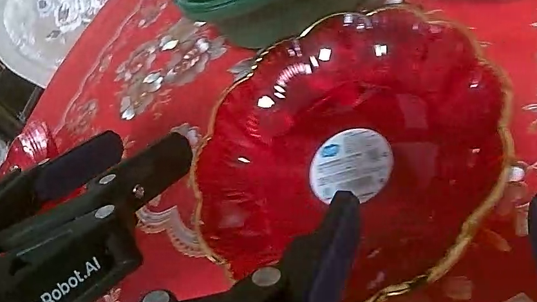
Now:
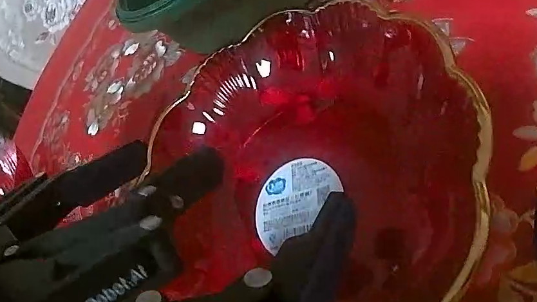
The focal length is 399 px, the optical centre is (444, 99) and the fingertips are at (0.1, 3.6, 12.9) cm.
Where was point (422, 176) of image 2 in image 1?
[454, 140]
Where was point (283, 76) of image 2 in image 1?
[340, 63]
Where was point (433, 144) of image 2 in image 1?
[463, 118]
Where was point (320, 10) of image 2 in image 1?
[373, 14]
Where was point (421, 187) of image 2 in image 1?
[453, 149]
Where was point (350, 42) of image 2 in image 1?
[400, 38]
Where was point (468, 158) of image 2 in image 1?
[492, 126]
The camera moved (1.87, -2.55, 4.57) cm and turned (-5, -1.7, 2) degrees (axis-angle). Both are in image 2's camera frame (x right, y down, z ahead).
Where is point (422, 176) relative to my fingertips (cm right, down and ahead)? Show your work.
In image 1: (454, 140)
Lens distortion: small
Without the rotation = (454, 140) rotated by (5, 1.7, -2) degrees = (467, 104)
Disparity in y = 104 - 176 = -72 px
Pixels from centre = 104 - 99 = 5 px
Depth = (focal length × move down - pixels from centre × move ahead) / disparity = (399 × (-2.55) - 5 × 4.57) / (-72) = (-1017.45 - 22.85) / (-72) = -1040.3 / (-72) = 14.4 cm
Right of the camera = (x - centre x) × depth / focal length = (422 - 444) × 14.4 / 399 = -0.8 cm
Down from the camera = (y - centre y) × depth / focal length = (176 - 99) × 14.4 / 399 = 2.8 cm
Offset = (right, down, depth) - fingertips = (-0.8, 2.8, 14.4) - (0.1, 3.6, 12.9) = (-0.9, -0.8, 1.5) cm
Between the fingers? no
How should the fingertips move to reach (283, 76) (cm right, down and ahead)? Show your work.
In image 1: (340, 63)
Lens distortion: too large to triangulate
Depth ≈ 17.0 cm
Right of the camera ≈ -7.3 cm
Down from the camera ≈ -1.0 cm
Offset = (right, down, depth) - fingertips = (-7.3, -1.0, 17.0) - (0.1, 3.6, 12.9) = (-7.4, -4.6, 4.1) cm
Between the fingers? no
